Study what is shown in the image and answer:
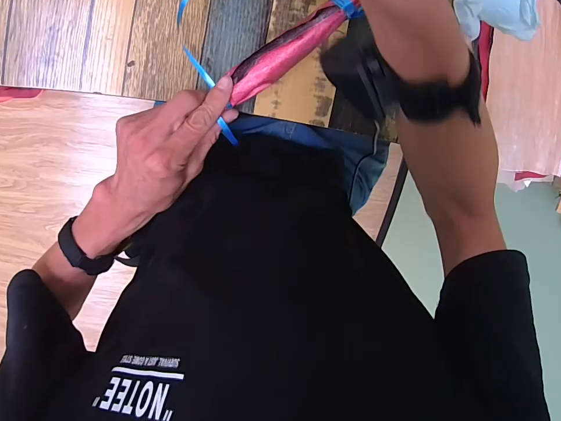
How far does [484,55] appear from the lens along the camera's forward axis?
14.04 inches

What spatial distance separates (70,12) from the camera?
0.808 ft

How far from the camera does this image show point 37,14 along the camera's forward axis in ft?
0.77

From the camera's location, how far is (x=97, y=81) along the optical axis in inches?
10.97

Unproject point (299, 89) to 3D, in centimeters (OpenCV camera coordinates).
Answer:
(2.0, -11.4, 33.1)

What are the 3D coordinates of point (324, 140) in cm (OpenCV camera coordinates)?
(7.0, -10.8, 55.3)

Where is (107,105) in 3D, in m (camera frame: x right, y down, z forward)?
(-0.505, -0.309, 0.939)

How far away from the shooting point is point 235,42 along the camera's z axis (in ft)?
0.98

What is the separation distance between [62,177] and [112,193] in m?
0.88

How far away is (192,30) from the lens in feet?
0.94

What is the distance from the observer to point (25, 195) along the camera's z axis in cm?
97.9

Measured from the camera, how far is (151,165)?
0.820 ft

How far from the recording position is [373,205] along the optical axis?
1.30 m
